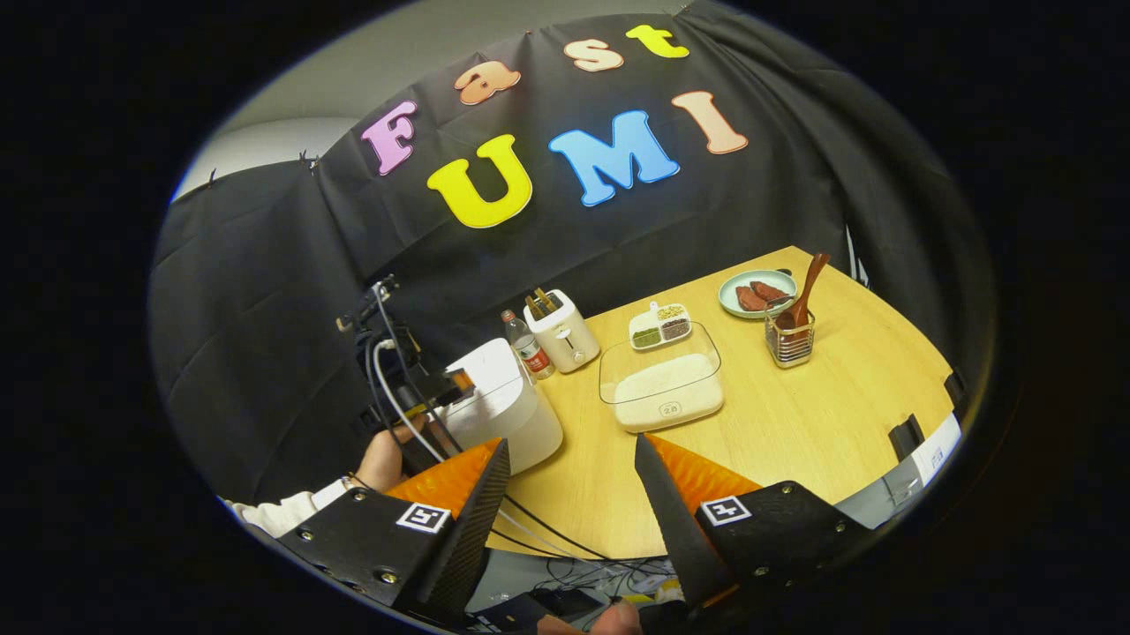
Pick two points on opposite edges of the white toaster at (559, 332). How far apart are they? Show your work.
Real size ≈ 12.5 cm
Opposite edges: (540, 344), (583, 318)
Size in the image = √((583 - 540)² + (344 - 318)²) = 50 px
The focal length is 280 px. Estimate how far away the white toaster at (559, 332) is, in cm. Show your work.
Depth = focal length × real size / size in the image = 280 × 12.5 / 50 = 70.0 cm
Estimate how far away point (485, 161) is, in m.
0.73
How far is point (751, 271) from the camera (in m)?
0.63
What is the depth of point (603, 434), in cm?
49.2
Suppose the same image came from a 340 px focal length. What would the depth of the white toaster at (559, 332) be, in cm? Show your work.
Depth = focal length × real size / size in the image = 340 × 12.5 / 50 = 85.0 cm
